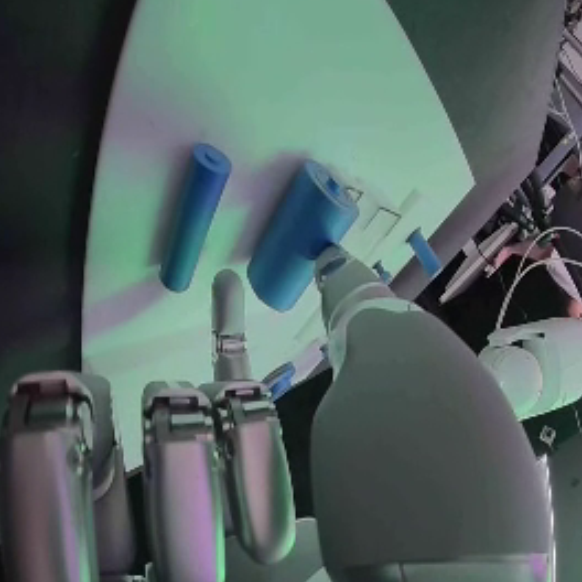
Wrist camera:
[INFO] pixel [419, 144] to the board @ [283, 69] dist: 5.0 inches.
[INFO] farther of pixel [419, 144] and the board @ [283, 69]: Pixel [419, 144].
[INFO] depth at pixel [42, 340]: 4.2 inches.
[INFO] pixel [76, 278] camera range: 4.0 inches.
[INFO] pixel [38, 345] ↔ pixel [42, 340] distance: 0.1 inches.
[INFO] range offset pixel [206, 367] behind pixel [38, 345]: 4.7 inches.
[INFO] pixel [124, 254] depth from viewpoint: 4.3 inches.
